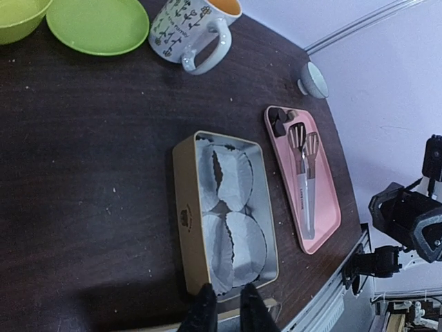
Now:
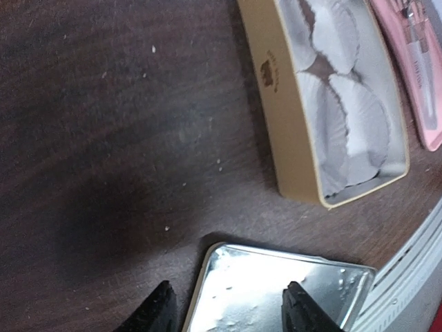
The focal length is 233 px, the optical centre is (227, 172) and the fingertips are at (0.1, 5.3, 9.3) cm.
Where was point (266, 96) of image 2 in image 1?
[182, 232]
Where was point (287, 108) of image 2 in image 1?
[195, 244]
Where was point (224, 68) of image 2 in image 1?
[158, 208]
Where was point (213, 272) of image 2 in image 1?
out of view
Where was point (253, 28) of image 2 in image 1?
[180, 183]
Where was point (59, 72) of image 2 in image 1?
[47, 191]
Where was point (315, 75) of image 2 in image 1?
[217, 213]
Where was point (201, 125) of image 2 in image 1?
[139, 247]
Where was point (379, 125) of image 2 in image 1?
[260, 245]
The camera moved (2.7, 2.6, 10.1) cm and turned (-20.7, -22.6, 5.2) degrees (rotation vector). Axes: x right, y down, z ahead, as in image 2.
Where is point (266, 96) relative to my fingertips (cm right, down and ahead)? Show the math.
Match in image 1: (182, 232)
Lens distortion: too large to triangulate
Depth by eye ≈ 16.3 cm
Right of the camera ≈ 2.9 cm
Down from the camera ≈ -5.6 cm
From the fingertips = (right, down, depth) - fingertips = (2.9, -5.6, 16.3) - (0.1, 5.3, 9.3) = (2.8, -10.9, 7.0) cm
Would the fingertips close on that exact spot? no
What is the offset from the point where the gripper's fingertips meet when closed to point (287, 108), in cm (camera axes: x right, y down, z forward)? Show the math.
Match in image 1: (195, 244)
Lens distortion: too large to triangulate
Depth by eye ≈ 14.2 cm
Right of the camera ≈ 3.9 cm
Down from the camera ≈ -4.1 cm
From the fingertips = (right, down, depth) - fingertips = (3.9, -4.1, 14.2) - (0.1, 5.3, 9.3) = (3.8, -9.4, 4.9) cm
Would the fingertips close on that exact spot? no
